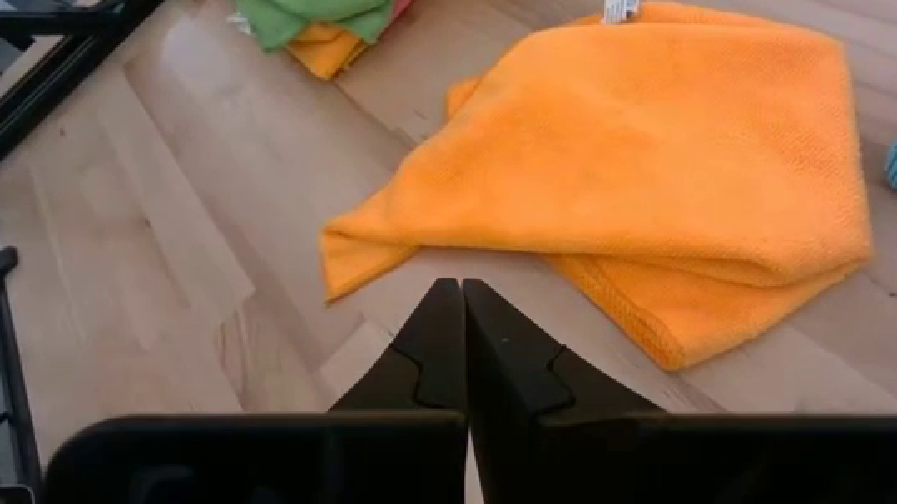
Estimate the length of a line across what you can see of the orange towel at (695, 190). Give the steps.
True size: about 20.9 cm
Edge pixels: (434, 136), (867, 226)
Apparent size = sqrt((867 - 434)^2 + (226 - 136)^2) = 442 px
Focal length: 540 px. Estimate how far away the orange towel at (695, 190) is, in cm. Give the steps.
Distance = focal length * true size / apparent size = 540 * 20.9 / 442 = 25.5 cm
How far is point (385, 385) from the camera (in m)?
0.065
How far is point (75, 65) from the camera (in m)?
0.602
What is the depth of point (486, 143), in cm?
30.1
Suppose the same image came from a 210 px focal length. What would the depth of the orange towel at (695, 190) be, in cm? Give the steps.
Distance = focal length * true size / apparent size = 210 * 20.9 / 442 = 9.9 cm
